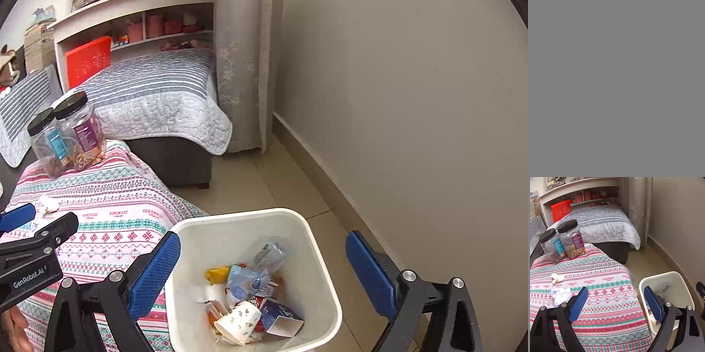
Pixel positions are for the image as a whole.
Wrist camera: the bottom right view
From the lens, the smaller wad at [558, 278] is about 265 mm away.
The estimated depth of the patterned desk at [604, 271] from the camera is 316 mm.
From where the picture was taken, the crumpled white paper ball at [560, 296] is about 183 mm away.
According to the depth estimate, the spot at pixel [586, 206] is 959 mm from the camera.
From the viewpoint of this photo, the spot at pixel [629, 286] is 276 mm away.
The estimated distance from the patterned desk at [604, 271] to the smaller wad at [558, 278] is 194 mm.
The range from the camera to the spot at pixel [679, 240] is 486 mm.
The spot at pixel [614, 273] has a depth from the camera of 308 mm.
